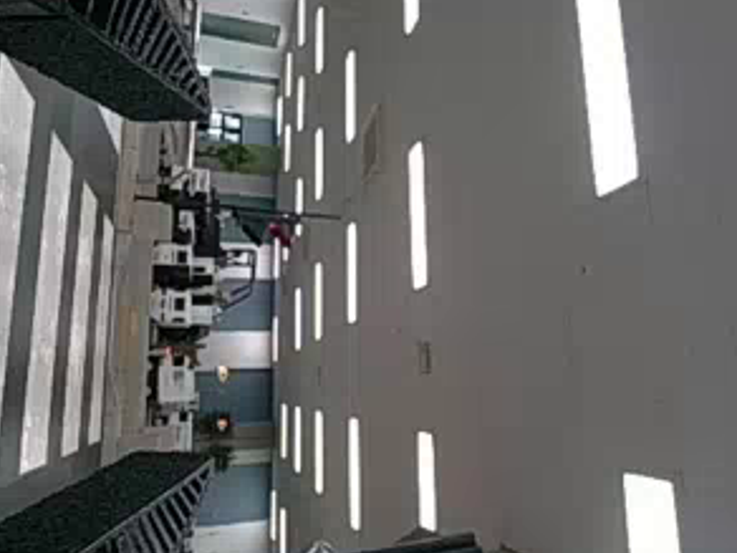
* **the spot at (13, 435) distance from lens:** 3.4 metres
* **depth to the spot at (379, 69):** 6.1 metres
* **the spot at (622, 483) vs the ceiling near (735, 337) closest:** the ceiling near (735, 337)
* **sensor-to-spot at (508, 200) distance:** 3.2 metres
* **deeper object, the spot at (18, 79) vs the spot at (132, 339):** the spot at (132, 339)
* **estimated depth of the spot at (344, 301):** 7.2 metres
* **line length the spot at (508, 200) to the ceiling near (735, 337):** 1.7 metres
